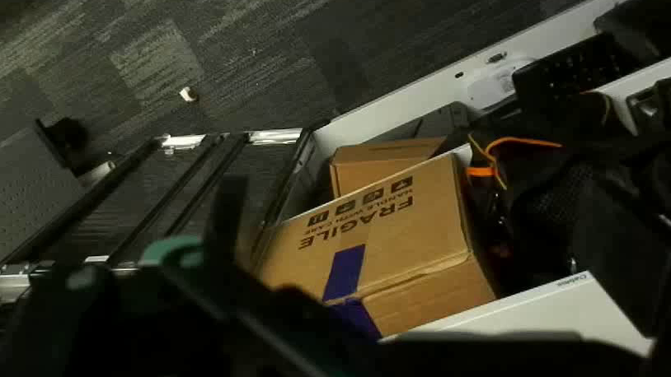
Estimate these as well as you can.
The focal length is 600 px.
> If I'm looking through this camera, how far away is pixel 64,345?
About 88 mm.
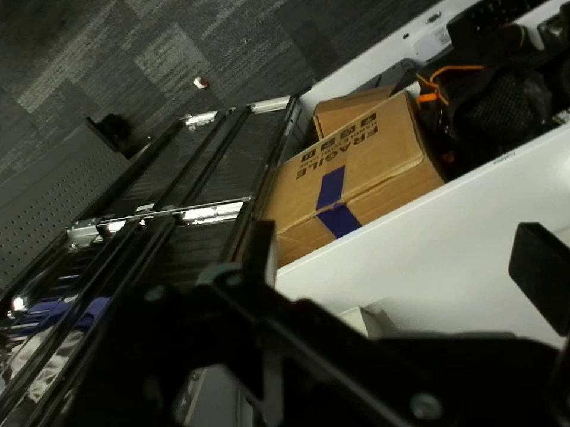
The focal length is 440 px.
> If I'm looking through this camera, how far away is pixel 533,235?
About 140 mm.
